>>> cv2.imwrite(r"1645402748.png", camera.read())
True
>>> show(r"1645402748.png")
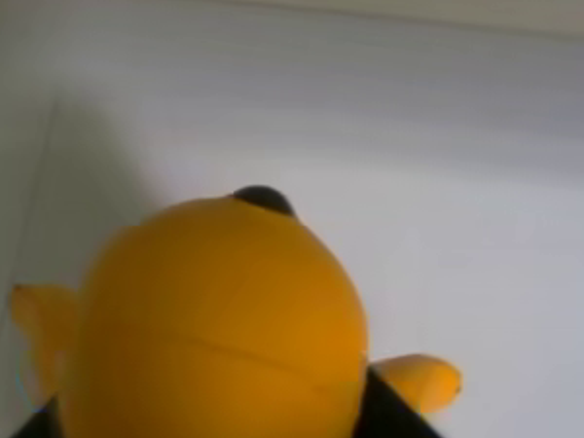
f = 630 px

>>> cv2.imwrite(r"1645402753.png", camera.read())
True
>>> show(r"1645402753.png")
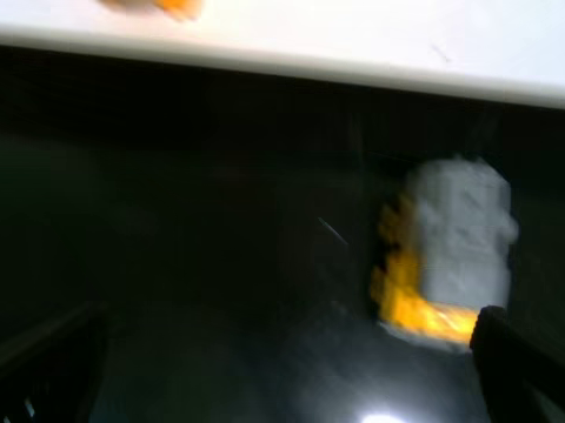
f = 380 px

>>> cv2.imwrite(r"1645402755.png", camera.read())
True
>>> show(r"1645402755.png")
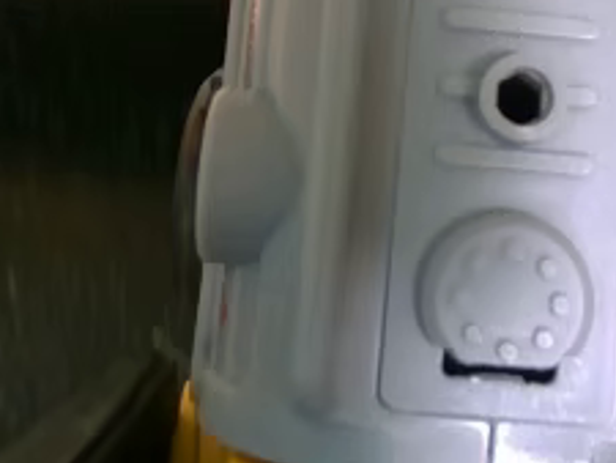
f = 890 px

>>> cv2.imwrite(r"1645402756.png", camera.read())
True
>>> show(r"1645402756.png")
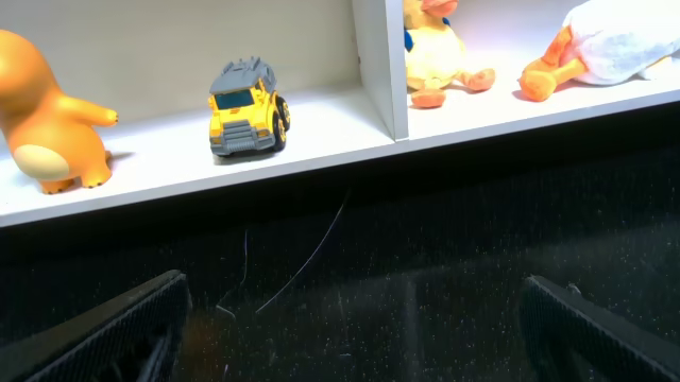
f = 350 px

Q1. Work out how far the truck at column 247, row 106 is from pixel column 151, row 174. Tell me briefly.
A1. 11.8 centimeters

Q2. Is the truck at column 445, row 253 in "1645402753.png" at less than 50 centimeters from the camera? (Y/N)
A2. Y

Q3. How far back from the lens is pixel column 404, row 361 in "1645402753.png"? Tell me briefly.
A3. Maybe 25.6 centimeters.

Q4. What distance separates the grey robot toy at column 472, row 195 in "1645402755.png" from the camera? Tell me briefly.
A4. Somewhere near 7.0 centimeters.

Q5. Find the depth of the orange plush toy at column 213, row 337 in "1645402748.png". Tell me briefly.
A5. I'd say 7.6 centimeters.

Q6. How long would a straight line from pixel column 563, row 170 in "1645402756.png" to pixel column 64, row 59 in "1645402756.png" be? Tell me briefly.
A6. Approximately 60.6 centimeters.

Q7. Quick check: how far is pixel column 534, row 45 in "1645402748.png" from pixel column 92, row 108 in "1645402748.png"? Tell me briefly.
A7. Around 16.4 centimeters, point to point.

